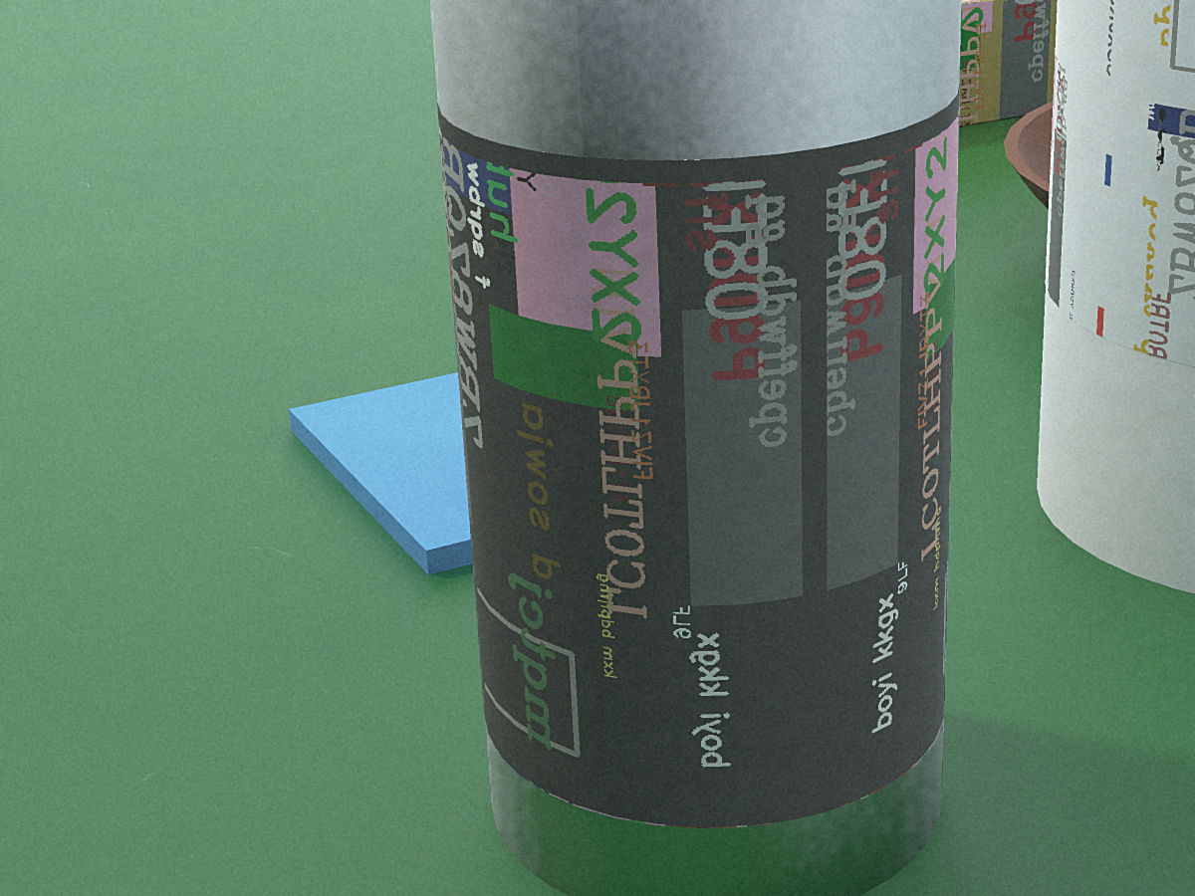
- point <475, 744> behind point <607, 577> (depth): 6.1 centimetres
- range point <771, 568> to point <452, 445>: 16.3 centimetres
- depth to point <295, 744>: 31.8 centimetres
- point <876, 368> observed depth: 24.8 centimetres
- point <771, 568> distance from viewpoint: 25.2 centimetres
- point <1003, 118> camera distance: 62.1 centimetres
